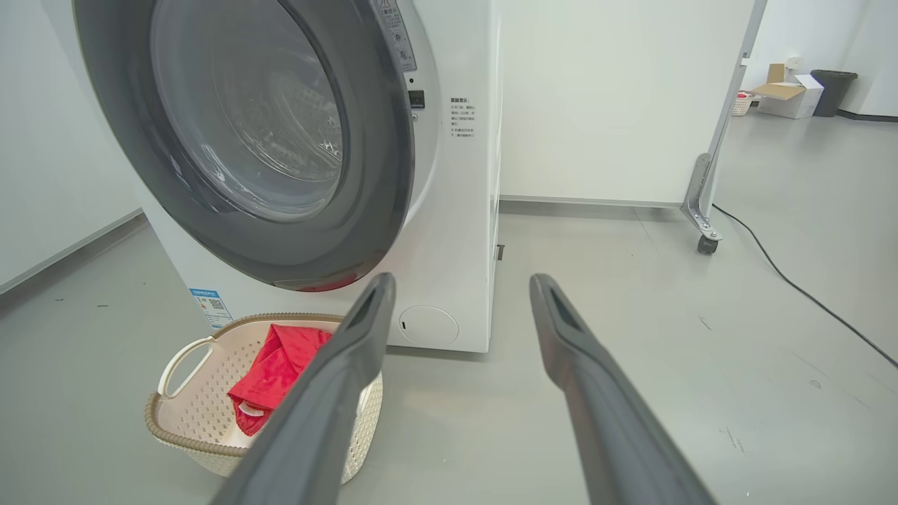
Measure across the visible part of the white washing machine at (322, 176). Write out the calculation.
Real size ~ 47.2 cm
Edge pixels: (139, 176), (497, 176)
Apparent size = 497 - 139 = 358 px
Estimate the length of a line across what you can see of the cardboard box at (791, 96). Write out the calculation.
Real size ~ 33.5 cm
Edge pixels: (763, 85), (816, 106)
Apparent size = sqrt((816 - 763)**2 + (106 - 85)**2) = 57 px
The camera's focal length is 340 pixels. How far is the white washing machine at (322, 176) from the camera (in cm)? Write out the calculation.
Distance = focal length * real size / apparent size = 340 * 47.2 / 358 = 44.8 cm
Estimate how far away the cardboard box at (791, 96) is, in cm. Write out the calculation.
Distance = focal length * real size / apparent size = 340 * 33.5 / 57 = 199.8 cm
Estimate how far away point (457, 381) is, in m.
0.571
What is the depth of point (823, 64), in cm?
210.4
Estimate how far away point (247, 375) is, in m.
0.442
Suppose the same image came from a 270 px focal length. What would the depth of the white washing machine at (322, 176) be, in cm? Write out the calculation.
Distance = focal length * real size / apparent size = 270 * 47.2 / 358 = 35.6 cm
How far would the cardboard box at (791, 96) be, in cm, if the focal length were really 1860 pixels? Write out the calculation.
Distance = focal length * real size / apparent size = 1860 * 33.5 / 57 = 1093.2 cm
